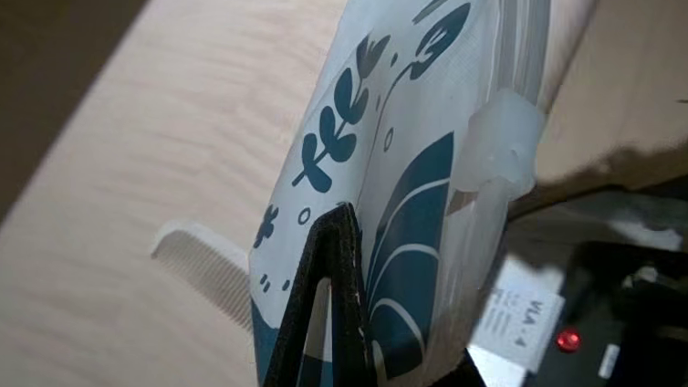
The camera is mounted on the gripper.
[request] What is the depth value of the spot at (598, 353) in centimetres? Digits only.
[reply] 67.6
[request] What distance is there between the spot at (584, 171) and the spot at (148, 340) in centimetres? Digits only.
[reply] 99.2
[request] What is the distance between the camera and the spot at (175, 37) in centimetres? Digits only.
[reply] 30.4
[request] Measure the straight-line distance from the spot at (223, 381) to the spot at (175, 37). Answer in centimetres. Digits only.
[reply] 17.2
[request] For this image, determine the depth of the spot at (584, 171). Answer in centimetres. Digits only.
[reply] 109.2
[request] Tell me the distance between the camera and the spot at (172, 342). Answer in centimetres. Digits only.
[reply] 24.2
[request] Does the gap between the lens and the spot at (223, 381) exceed 10cm? Return a boolean.
[reply] true
